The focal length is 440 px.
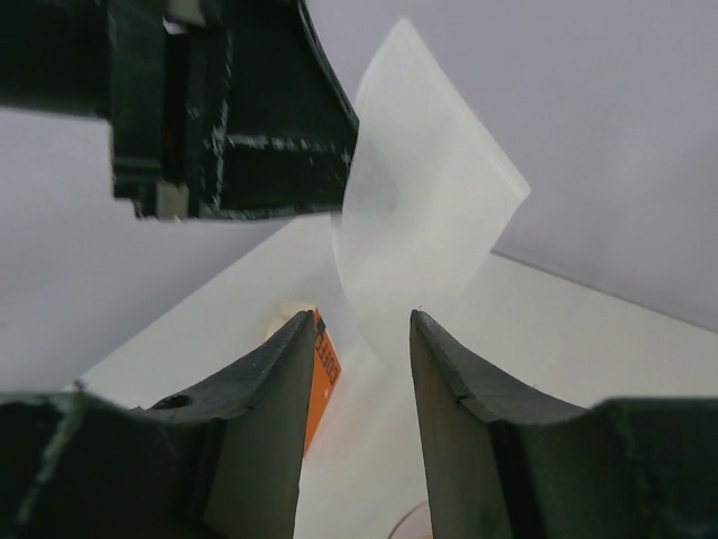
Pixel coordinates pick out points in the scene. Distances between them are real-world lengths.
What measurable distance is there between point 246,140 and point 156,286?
0.676 meters

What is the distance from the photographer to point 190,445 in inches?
1.85

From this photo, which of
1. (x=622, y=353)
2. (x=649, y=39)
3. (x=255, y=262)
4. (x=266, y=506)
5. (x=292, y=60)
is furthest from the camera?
(x=255, y=262)

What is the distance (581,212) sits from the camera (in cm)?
62.3

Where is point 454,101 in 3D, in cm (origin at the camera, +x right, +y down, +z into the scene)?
(3.8, -7.1, 18.2)

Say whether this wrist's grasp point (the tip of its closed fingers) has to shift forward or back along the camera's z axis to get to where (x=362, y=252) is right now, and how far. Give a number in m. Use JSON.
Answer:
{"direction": "forward", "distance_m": 0.034}

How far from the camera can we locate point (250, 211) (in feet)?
0.464

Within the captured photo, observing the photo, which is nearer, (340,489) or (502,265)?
(340,489)

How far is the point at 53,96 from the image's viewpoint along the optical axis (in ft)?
0.330

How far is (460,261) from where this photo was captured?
218 mm

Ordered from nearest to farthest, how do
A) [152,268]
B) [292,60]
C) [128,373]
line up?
[292,60] < [128,373] < [152,268]

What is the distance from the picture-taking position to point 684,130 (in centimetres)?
48.7

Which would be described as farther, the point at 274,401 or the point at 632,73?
the point at 632,73

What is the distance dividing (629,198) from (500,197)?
45.3 cm

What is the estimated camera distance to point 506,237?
2.413ft

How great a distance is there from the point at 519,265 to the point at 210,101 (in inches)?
26.19

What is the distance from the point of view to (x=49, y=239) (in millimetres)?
582

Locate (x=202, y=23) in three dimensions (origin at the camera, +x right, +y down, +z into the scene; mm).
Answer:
(-39, -60, 104)

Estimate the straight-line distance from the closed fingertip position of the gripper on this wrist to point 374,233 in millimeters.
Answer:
46

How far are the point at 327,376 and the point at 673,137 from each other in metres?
0.494

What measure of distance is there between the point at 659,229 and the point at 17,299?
2.798 ft

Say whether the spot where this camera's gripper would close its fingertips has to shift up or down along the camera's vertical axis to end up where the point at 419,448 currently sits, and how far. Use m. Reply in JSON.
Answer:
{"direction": "down", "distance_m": 0.186}

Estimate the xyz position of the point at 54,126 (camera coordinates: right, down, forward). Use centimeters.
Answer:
(-38.5, -18.1, 53.9)

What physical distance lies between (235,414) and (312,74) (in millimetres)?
111

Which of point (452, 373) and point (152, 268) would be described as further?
point (152, 268)

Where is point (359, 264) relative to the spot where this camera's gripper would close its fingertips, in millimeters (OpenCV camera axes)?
(-1, -20, 36)

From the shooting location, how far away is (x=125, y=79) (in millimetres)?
97
